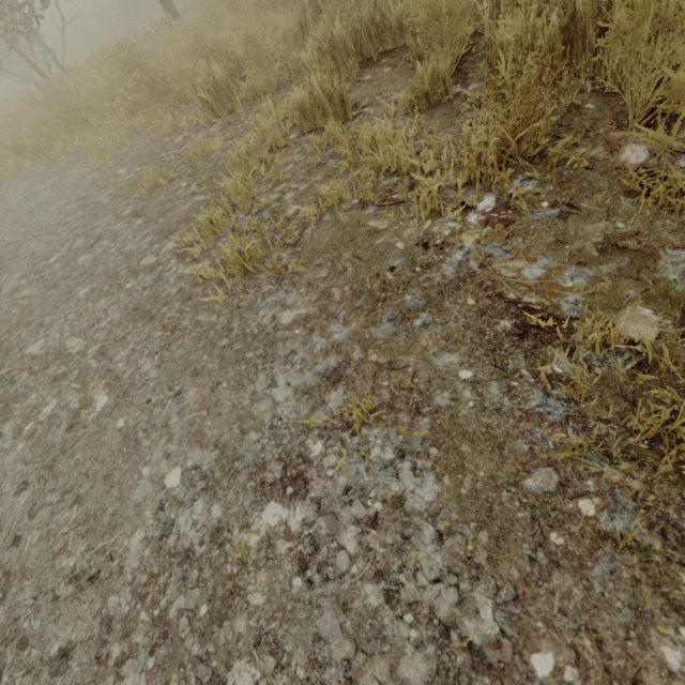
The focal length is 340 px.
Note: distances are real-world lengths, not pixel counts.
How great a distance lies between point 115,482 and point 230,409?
1.81 ft

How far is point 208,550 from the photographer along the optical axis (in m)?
1.11

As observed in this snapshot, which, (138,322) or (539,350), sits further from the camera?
(138,322)

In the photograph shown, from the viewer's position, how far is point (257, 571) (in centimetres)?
102

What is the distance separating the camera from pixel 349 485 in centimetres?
108

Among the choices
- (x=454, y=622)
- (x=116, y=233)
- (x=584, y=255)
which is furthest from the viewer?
(x=116, y=233)

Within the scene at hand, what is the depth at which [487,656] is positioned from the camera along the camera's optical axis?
758mm

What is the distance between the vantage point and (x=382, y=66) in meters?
3.24

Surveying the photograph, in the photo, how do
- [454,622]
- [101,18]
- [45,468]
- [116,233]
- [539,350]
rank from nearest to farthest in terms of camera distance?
1. [454,622]
2. [539,350]
3. [45,468]
4. [116,233]
5. [101,18]

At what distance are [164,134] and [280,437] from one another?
5055 millimetres

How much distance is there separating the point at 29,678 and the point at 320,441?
1.14 m

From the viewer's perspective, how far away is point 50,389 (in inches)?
76.9

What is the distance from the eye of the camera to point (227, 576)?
1.04m

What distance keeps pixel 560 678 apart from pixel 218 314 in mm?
1790

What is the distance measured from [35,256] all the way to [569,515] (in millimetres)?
4626

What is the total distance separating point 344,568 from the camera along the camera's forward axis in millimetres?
949

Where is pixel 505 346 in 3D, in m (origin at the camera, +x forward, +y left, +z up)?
(1.17, -0.56, -0.01)

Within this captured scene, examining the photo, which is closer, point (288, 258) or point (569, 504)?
point (569, 504)

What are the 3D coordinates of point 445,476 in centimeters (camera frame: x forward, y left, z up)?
(100, -30, -39)

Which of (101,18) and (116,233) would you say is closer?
(116,233)

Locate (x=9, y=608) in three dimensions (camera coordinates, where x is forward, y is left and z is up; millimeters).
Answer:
(1226, 1193, -952)

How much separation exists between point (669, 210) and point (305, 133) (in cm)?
259

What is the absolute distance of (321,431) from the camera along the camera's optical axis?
1.22 metres
